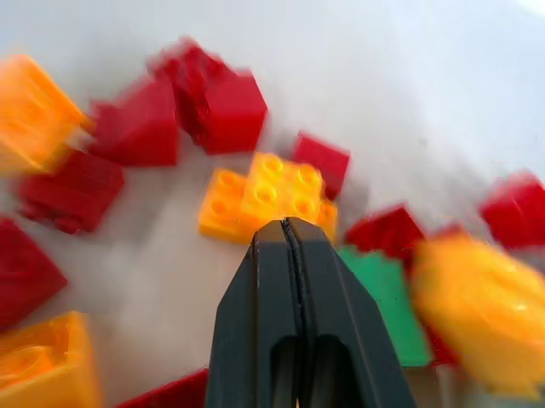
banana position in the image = Not found
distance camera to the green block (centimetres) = 11.8
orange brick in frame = Yes
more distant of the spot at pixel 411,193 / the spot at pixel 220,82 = spot at pixel 411,193
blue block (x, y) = Blue block not found
